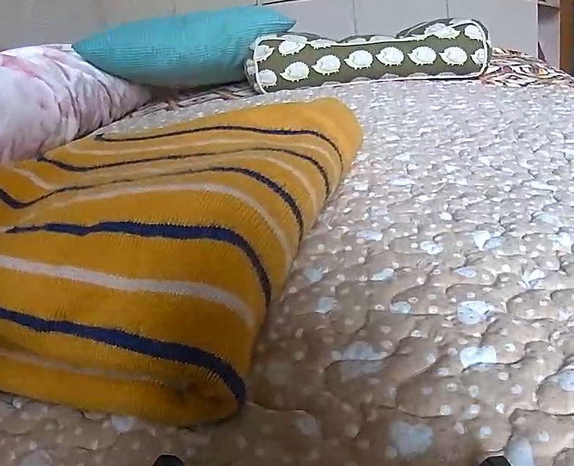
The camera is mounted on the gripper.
- Note to self: check how much farther the patterned bolster at (369, 55) is from the camera than pixel (555, 166).
- 416 mm
- Okay, pixel (257, 6) versus the garment at (134, 253): which one's closer to the camera?
- the garment at (134, 253)
- Say whether pixel (505, 334) sits closer to the lens than pixel (171, 167) does.
- yes
